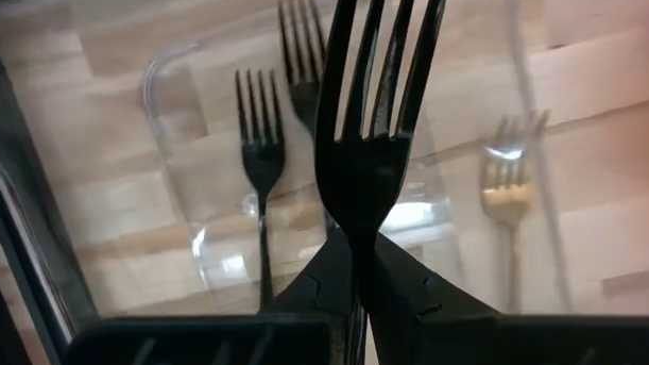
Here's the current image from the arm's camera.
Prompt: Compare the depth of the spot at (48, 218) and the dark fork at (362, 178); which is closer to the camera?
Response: dark fork at (362, 178)

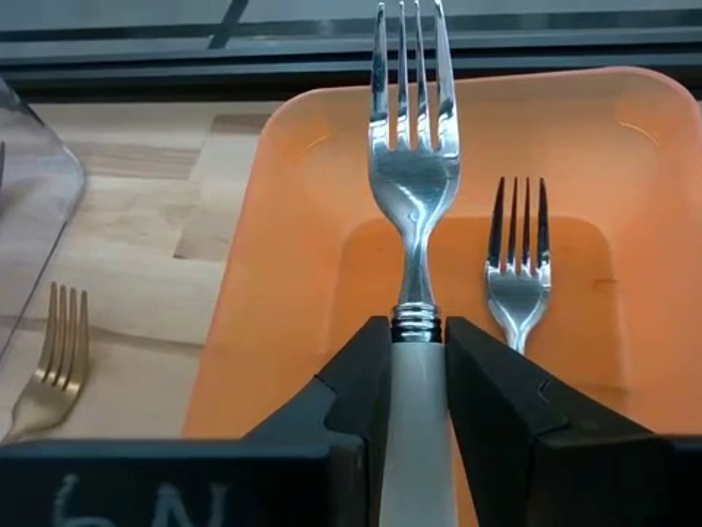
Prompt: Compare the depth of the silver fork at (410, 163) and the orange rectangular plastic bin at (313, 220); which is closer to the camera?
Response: silver fork

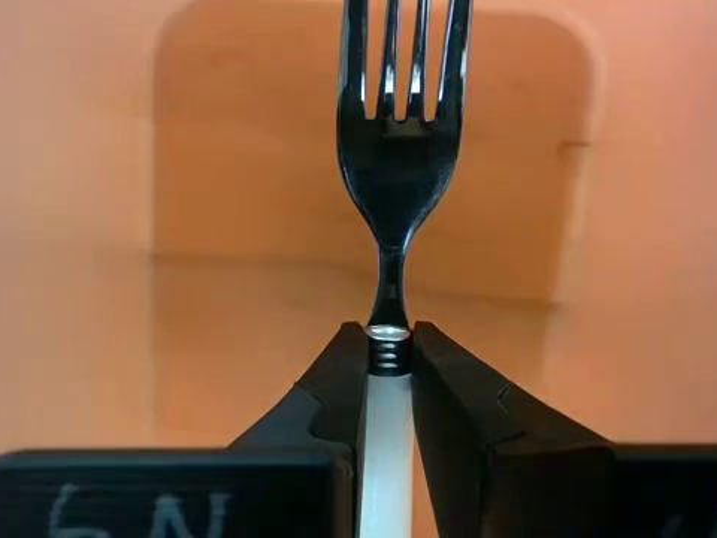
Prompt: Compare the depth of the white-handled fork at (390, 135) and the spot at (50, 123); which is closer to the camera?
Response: white-handled fork at (390, 135)

